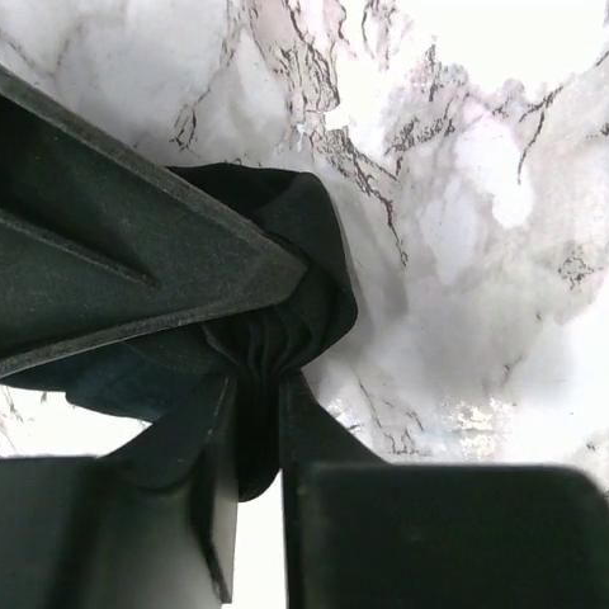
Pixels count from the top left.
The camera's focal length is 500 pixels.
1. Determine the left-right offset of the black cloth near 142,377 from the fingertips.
Left: 40 millimetres.
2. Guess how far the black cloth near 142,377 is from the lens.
165 millimetres.
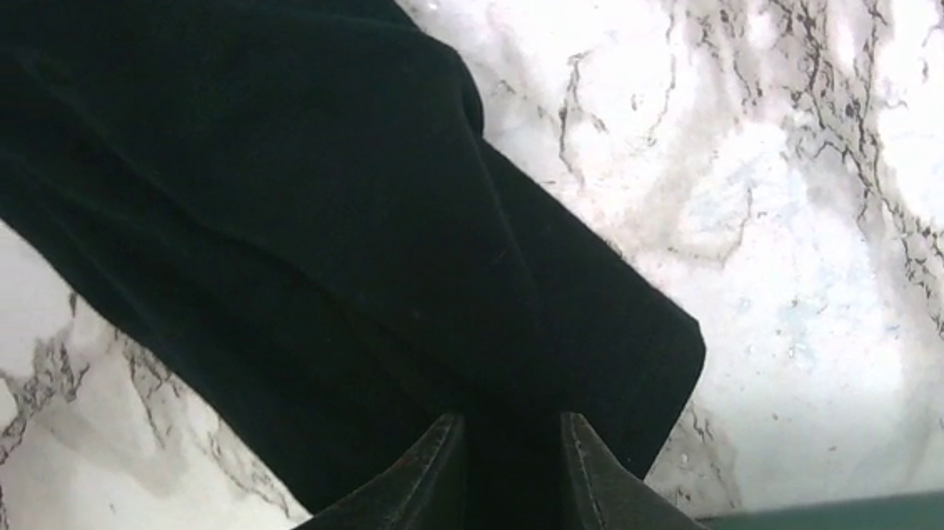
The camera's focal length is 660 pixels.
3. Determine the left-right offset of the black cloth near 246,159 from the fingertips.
Left: 61 millimetres.
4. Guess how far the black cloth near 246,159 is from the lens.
149 millimetres.
